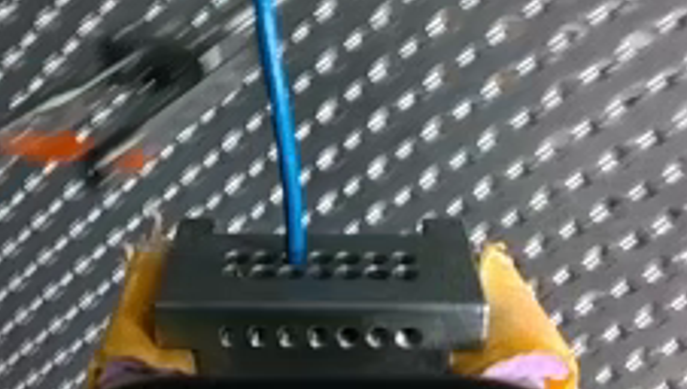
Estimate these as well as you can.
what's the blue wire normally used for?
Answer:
carrying electricity or signals
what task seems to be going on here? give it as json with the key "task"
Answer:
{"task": "inserting a wire into a connector"}
I want to know how far pixel (x=98, y=235) is from pixel (x=265, y=186). Measure in inches. Answer in a sentence.
Answer:
Taking depth into account, pixel (x=98, y=235) and pixel (x=265, y=186) are 4 inches apart.
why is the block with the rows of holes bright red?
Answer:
it's not red, it's dark grey
Range to pixel (x=265, y=186), in inches? Answer in a sentence.
Answer:
The distance from the camera to pixel (x=265, y=186) comes out to 14 inches.
